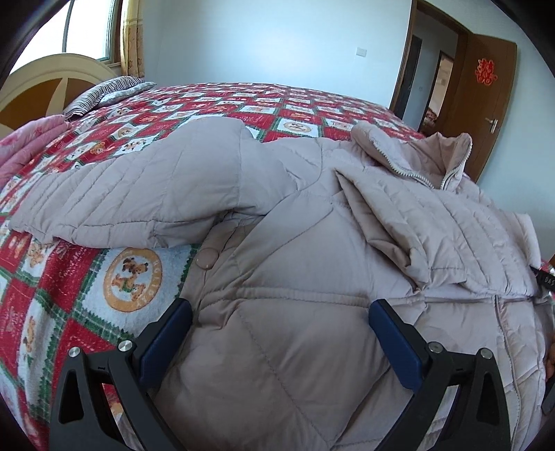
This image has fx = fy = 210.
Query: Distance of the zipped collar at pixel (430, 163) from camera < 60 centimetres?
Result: Yes
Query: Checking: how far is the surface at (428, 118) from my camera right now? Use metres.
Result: 2.724 metres, roughly.
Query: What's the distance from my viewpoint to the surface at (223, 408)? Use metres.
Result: That's 0.067 metres.
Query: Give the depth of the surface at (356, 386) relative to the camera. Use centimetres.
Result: It's 7.4 centimetres away.
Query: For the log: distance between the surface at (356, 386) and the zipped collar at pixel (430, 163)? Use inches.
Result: Approximately 14.9 inches.
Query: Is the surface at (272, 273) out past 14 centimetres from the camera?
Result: No
